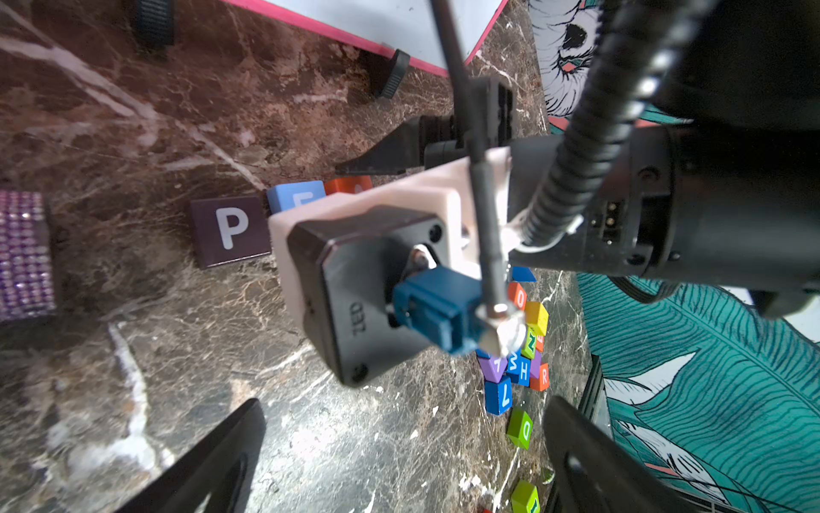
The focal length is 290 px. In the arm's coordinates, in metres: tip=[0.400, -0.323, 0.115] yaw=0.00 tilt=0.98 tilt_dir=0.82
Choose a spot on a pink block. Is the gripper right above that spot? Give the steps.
Pink block: at (493, 366)
Going straight down, the gripper lands at: (283, 369)
Gap right in the image ≈ 0.209 m
Gap up in the image ≈ -0.025 m
Image right, in the arm's axes = (cos(yaw), sin(yaw)) = (cos(0.00), sin(0.00)) = (1.000, 0.000)
Image up, in the arm's axes = (-sin(yaw), cos(yaw)) = (0.000, 1.000)
Move = gap right × image right + gap up × image up = 0.209 × (1.000, 0.000) + (-0.025) × (0.000, 1.000) = (0.209, -0.025) m
New position = tip + move = (0.400, -0.323) + (0.209, -0.025) = (0.609, -0.348) m
Distance to move = √(0.209² + (-0.025)²) = 0.210 m
Lined up (within 0.02 m)? 0.210 ≥ 0.02, so no
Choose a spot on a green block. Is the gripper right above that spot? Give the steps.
Green block: at (519, 431)
Going straight down, the gripper lands at: (283, 369)
Gap right in the image ≈ 0.267 m
Gap up in the image ≈ -0.099 m
Image right, in the arm's axes = (cos(yaw), sin(yaw)) = (cos(0.00), sin(0.00)) = (1.000, 0.000)
Image up, in the arm's axes = (-sin(yaw), cos(yaw)) = (0.000, 1.000)
Move = gap right × image right + gap up × image up = 0.267 × (1.000, 0.000) + (-0.099) × (0.000, 1.000) = (0.267, -0.099) m
New position = tip + move = (0.400, -0.323) + (0.267, -0.099) = (0.667, -0.422) m
Distance to move = √(0.267² + (-0.099)²) = 0.285 m
Lined up (within 0.02 m)? 0.285 ≥ 0.02, so no
